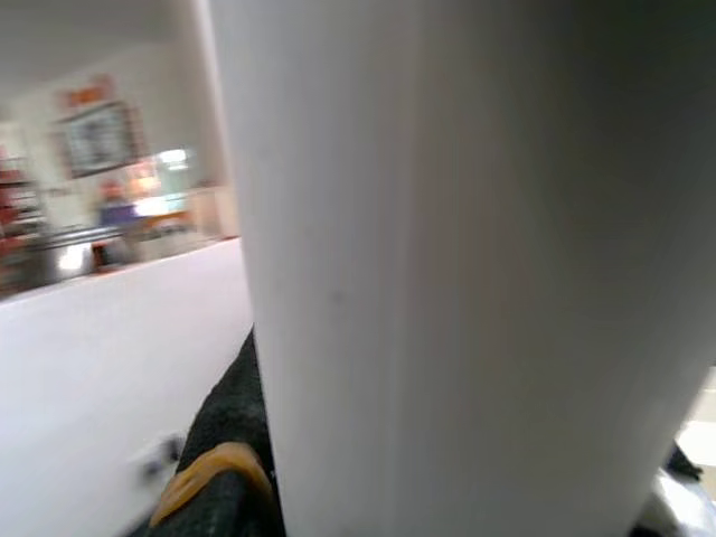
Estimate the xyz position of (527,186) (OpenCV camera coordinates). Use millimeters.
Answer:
(16, -7, 43)

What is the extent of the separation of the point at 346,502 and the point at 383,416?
0.01 m

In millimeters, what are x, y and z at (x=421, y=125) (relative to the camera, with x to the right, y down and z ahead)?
(6, -13, 43)

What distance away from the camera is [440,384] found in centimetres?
5.2

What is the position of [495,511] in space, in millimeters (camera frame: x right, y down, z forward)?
(18, 33, 59)

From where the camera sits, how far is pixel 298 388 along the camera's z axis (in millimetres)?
59

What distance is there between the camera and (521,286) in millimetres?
47

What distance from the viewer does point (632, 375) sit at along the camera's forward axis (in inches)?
2.05

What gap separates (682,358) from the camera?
2.02 inches

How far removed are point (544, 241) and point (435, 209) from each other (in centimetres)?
1.1

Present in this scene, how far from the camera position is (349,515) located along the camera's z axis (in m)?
0.06

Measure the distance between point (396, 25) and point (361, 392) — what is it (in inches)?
1.56

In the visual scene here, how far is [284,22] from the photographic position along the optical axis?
0.04 metres

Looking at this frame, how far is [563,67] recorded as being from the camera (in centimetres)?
4.0

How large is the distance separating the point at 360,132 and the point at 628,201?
27mm

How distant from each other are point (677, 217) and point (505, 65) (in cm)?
2.2

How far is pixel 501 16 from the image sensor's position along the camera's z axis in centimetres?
3.9
